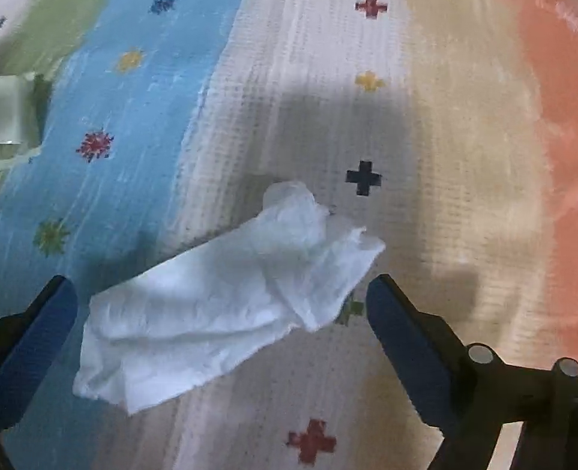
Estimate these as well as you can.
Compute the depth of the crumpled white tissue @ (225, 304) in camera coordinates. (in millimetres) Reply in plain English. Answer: Depth: 137 mm.
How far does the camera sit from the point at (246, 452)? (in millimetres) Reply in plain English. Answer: That's 132 mm.
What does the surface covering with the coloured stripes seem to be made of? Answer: It seems to be made of woven fabric.
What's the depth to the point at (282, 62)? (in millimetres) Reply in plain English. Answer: The camera is 187 mm from the point at (282, 62).
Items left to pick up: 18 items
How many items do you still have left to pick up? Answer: I still have 18 items left to pick up.
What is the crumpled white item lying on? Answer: A striped, patterned cloth.
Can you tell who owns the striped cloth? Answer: No, I can't tell its owner.
